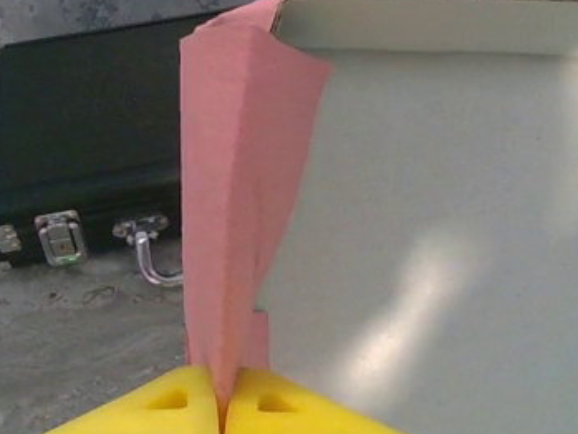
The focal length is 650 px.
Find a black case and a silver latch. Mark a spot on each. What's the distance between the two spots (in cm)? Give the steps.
Black case: pixel (78, 159), depth ≈ 41.1 cm
Silver latch: pixel (60, 231), depth ≈ 39.6 cm
Difference in the image plane ≈ 4.4 cm
Depth difference = 41.1 − 39.6 = 1.5 cm
Straight-line distance = √(difference in the image plane² + depth difference²) = √(4.4² + 1.5²) = 4.6 cm
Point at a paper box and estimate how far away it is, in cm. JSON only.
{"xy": [461, 189], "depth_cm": 12.3}
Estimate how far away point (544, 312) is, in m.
0.138
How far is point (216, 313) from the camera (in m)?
0.082
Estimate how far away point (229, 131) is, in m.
0.080
